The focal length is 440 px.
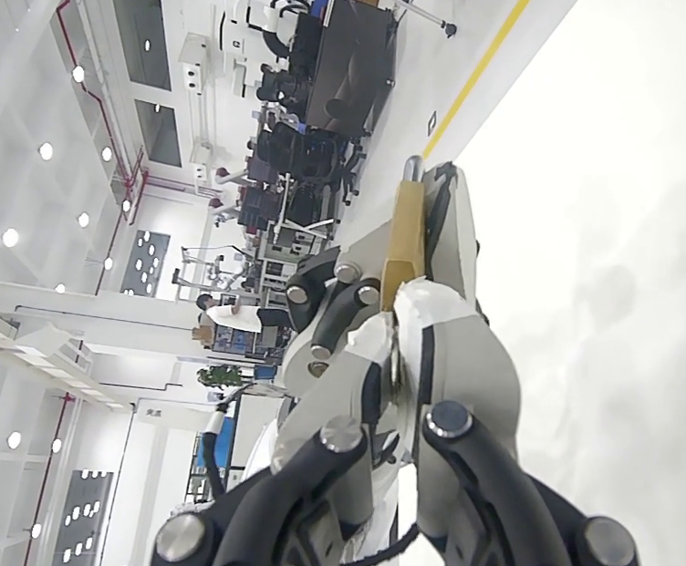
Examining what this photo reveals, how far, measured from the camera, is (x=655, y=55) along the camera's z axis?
0.287 meters

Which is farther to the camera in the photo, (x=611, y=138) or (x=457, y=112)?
(x=457, y=112)

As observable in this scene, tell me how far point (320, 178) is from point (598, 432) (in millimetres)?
4968

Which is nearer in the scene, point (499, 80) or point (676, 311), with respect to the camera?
point (676, 311)

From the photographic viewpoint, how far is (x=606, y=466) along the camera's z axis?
0.268 meters

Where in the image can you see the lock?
[404,241]

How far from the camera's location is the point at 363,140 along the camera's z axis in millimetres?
4786

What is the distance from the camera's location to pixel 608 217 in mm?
306

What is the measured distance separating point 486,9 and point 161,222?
18.541 feet

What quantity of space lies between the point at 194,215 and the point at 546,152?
6909 mm

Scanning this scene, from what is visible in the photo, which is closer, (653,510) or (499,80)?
(653,510)

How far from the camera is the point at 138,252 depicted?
6515 millimetres

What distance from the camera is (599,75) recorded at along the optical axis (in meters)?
0.340

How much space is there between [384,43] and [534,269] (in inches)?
164.43

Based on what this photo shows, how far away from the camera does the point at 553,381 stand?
0.333 metres

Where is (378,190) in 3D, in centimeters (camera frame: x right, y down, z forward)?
(33.5, -81.5, 377.0)

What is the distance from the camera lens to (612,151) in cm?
31.4

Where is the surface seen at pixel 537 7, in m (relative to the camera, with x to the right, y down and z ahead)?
(0.781, -1.104, 1.693)
